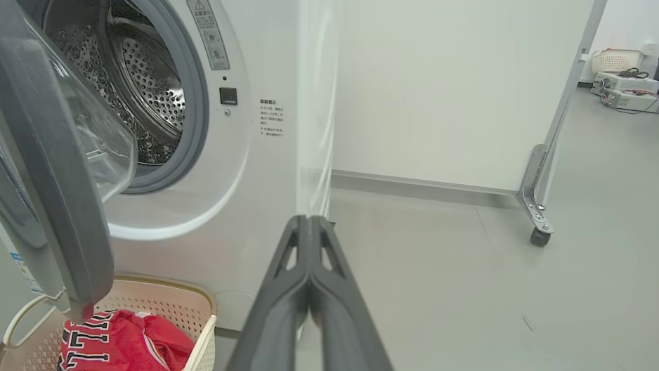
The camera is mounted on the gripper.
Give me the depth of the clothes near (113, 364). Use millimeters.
Its depth is about 438 mm.

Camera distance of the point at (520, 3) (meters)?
0.907 m, roughly.

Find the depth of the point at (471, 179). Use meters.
I'd say 1.098 m.

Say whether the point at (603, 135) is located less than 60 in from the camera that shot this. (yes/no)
no

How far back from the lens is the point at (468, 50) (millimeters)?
The depth is 959 mm.

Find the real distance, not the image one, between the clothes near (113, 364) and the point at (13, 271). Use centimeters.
About 55.2 cm apart.

